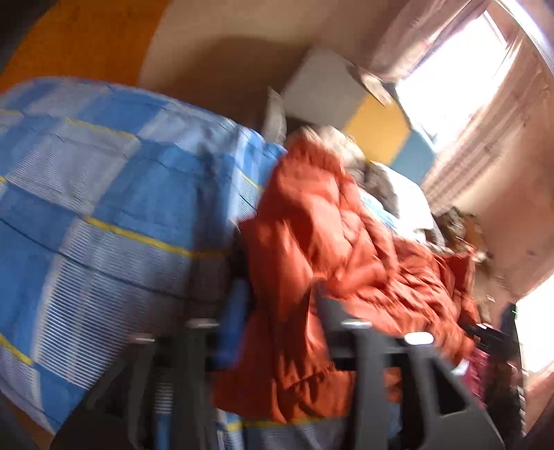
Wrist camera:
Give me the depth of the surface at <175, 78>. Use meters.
0.977 meters
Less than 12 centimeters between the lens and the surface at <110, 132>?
no
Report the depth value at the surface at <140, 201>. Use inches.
7.8 inches
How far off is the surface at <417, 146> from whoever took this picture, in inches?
41.8 inches
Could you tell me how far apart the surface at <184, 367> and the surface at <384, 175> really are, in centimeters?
106.5 centimeters
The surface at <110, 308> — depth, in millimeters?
129 millimeters
